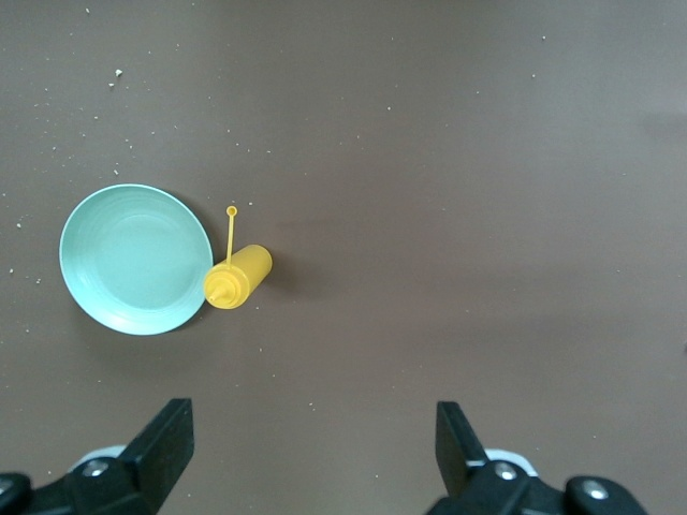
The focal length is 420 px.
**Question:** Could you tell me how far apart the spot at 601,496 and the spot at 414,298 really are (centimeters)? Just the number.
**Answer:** 47.7

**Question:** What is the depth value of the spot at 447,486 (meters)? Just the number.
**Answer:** 0.130

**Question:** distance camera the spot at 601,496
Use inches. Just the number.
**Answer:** 3.6

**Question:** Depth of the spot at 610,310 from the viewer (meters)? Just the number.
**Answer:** 0.573

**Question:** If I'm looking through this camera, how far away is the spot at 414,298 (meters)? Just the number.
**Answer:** 0.568

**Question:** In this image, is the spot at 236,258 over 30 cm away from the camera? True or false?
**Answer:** True.

